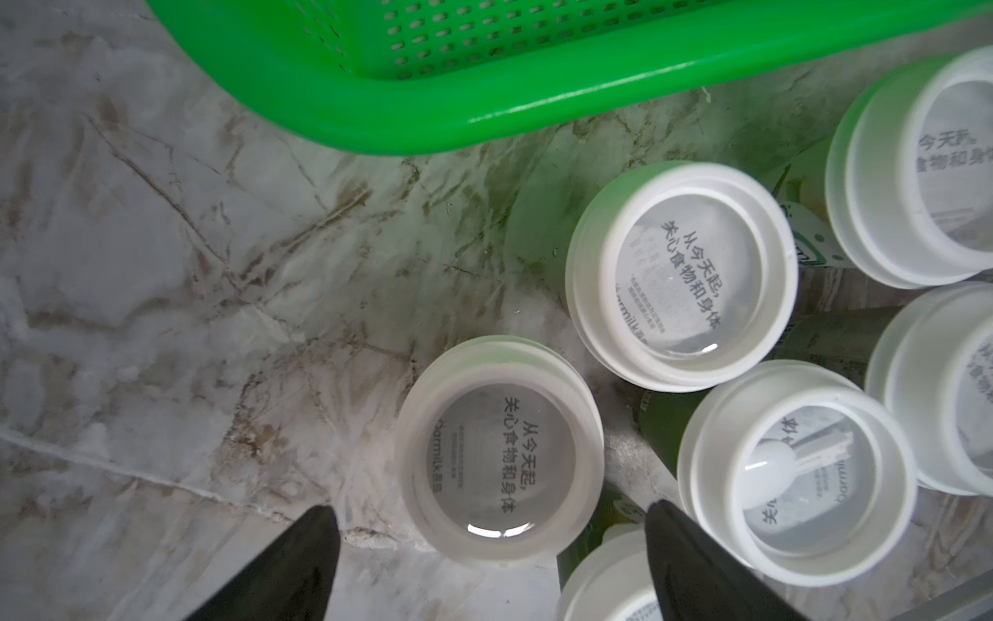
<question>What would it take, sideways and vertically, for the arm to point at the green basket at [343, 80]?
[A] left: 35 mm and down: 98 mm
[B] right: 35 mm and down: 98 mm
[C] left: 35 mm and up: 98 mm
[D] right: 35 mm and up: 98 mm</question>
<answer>C</answer>
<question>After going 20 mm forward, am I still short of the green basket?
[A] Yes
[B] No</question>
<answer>A</answer>
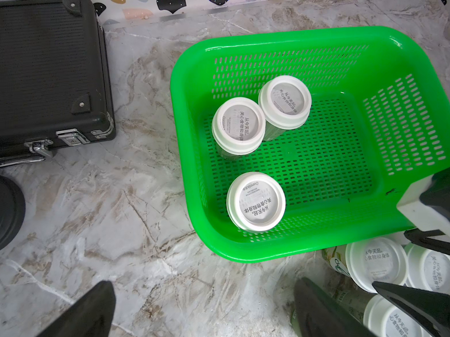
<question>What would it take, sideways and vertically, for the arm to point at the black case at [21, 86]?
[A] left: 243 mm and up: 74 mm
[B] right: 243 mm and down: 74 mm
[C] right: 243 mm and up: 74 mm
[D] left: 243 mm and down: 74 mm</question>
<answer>A</answer>
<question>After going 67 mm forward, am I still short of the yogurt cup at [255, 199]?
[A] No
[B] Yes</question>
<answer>B</answer>
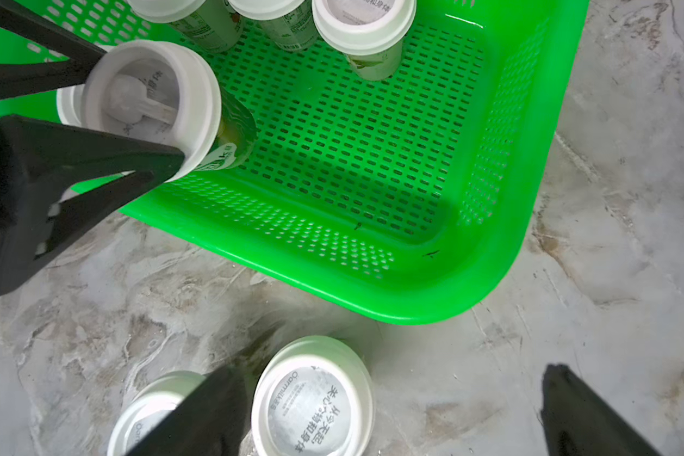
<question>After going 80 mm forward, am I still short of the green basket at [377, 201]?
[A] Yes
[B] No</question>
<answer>A</answer>
